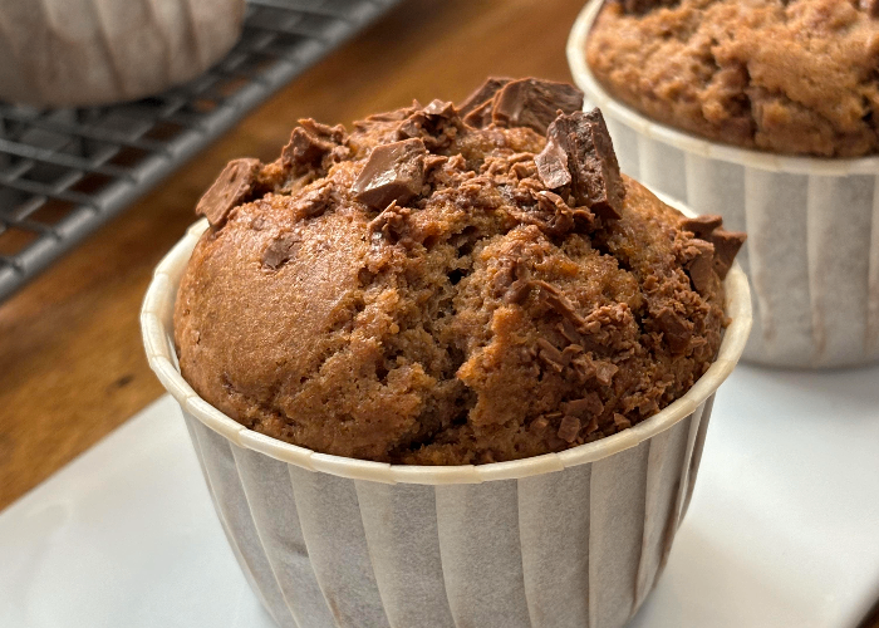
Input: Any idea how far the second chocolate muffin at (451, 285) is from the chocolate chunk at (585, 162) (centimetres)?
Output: 2.2 centimetres.
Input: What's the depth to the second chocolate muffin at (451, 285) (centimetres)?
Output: 19.1 centimetres.
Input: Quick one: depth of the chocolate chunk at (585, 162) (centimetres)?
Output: 19.5 centimetres.
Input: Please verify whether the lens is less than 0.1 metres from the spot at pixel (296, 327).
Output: Nope.
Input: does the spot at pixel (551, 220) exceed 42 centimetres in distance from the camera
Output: Nope.
